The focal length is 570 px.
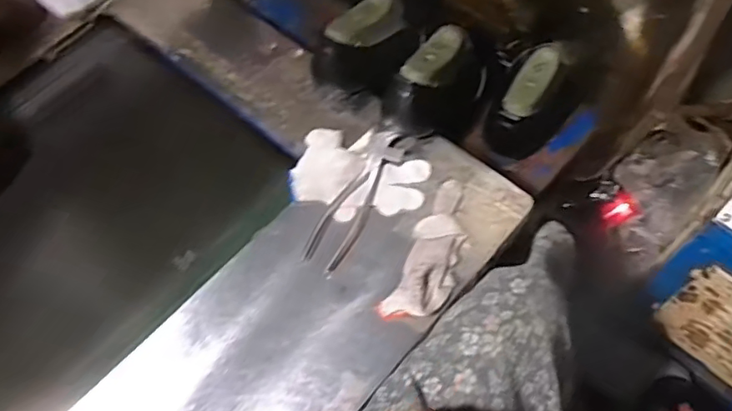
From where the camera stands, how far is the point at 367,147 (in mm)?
712

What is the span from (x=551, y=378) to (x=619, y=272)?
543mm

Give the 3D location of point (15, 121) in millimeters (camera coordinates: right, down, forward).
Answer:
(-486, -118, 833)

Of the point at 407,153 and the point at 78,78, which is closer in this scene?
the point at 407,153

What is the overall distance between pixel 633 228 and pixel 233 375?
0.682m

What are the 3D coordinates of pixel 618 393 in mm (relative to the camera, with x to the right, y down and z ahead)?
(480, 358, 1062)

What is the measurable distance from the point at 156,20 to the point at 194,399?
2.126 ft

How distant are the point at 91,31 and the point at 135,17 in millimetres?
81

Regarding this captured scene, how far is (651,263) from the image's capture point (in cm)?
100.3

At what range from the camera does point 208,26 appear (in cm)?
102.3

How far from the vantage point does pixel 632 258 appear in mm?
1004

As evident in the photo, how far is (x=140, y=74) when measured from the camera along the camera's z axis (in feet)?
2.794

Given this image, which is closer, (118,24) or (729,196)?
(729,196)

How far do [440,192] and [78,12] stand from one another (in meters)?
0.623

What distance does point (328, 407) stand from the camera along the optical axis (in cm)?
58.3

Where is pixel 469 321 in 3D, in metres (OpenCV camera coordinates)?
(0.102, 0.113, 0.556)

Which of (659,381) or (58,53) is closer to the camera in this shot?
(58,53)

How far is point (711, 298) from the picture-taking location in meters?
0.872

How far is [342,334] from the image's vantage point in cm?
61.4

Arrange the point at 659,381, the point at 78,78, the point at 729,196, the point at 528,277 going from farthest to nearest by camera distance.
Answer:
the point at 659,381
the point at 78,78
the point at 729,196
the point at 528,277

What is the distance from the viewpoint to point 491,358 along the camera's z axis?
533 mm

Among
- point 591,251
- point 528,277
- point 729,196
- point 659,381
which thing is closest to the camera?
point 528,277

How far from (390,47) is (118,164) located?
1.416 feet
